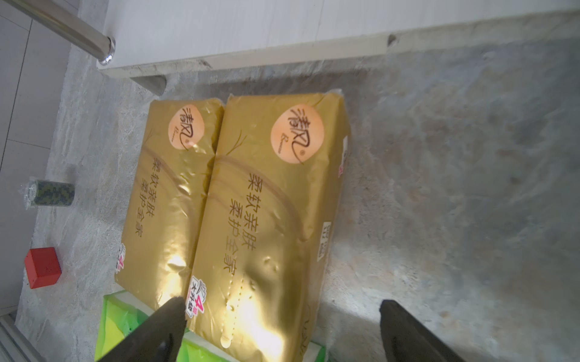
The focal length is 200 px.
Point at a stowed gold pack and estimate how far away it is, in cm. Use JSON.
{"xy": [182, 128], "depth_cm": 15.5}
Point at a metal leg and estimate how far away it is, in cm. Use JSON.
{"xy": [83, 34], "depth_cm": 21.4}
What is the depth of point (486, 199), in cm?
13.7
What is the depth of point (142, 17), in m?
0.217
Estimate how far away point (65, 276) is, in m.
0.364
